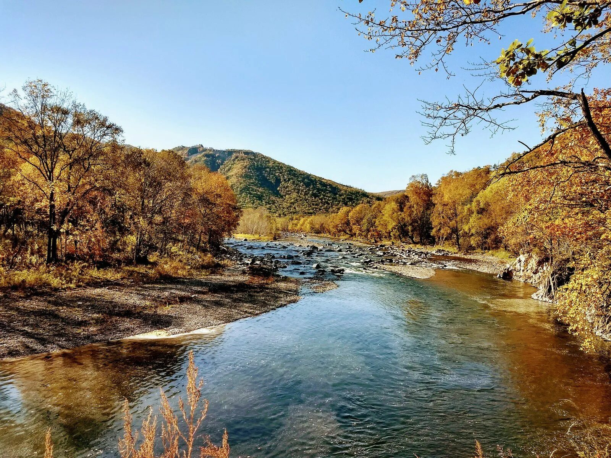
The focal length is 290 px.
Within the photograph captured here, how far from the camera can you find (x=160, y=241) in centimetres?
3161

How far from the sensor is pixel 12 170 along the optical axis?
22109mm

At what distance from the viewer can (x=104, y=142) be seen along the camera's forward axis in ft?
75.6

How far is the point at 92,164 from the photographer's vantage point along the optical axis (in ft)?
72.5

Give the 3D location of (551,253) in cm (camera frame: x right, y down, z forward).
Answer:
(1862, 187, 2203)

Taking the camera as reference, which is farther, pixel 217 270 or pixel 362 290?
pixel 217 270

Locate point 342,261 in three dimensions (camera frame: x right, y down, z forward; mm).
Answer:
(5743, 5029, 45312)

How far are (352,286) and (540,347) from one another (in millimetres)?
15872

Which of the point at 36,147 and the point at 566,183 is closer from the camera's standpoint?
the point at 566,183

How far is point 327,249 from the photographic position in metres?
62.9

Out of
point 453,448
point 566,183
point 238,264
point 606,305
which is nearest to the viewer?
point 453,448

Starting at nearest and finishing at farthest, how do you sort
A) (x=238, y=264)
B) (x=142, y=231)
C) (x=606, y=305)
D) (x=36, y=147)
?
(x=606, y=305), (x=36, y=147), (x=142, y=231), (x=238, y=264)

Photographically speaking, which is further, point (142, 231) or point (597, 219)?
point (142, 231)

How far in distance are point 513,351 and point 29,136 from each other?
3141cm

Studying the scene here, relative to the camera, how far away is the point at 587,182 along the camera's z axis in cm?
737

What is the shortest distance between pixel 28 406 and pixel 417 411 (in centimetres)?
1126

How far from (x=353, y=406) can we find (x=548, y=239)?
2009cm

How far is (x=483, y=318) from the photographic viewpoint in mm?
18406

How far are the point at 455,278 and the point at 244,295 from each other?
919 inches

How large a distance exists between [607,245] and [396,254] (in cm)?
4719

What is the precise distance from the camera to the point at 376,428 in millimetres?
8227

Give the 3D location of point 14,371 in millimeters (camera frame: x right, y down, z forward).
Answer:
(-9783, 4786, 9781)

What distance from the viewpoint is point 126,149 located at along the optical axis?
3534 centimetres
